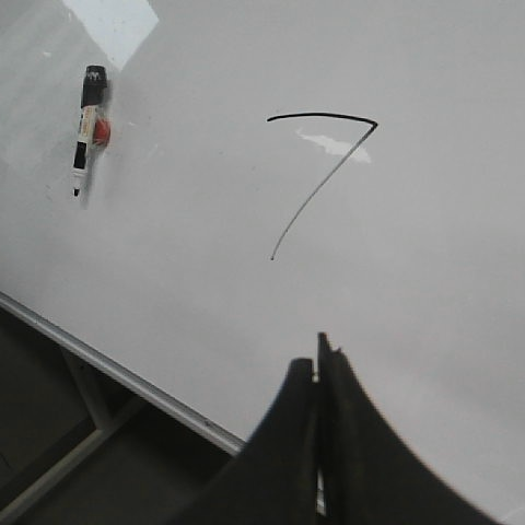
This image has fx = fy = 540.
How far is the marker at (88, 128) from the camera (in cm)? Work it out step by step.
Actual span ≈ 13.7 cm
Edges: (81, 187), (97, 65)
Span in pixels = sqrt((97 - 81)^2 + (187 - 65)^2) = 123 px
Depth = focal length * actual span / span in pixels = 540 * 13.7 / 123 = 60.1 cm
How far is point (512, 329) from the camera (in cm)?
37.3
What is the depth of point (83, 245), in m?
0.62
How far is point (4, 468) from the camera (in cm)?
109.7
